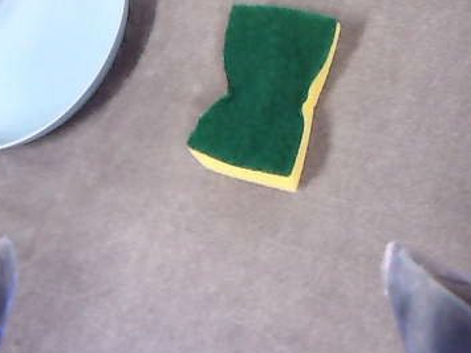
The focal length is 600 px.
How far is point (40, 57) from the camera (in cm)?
44.8
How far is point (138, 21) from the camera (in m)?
0.431
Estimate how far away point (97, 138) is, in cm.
41.6
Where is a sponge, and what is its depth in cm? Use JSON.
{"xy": [252, 136], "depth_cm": 33.6}
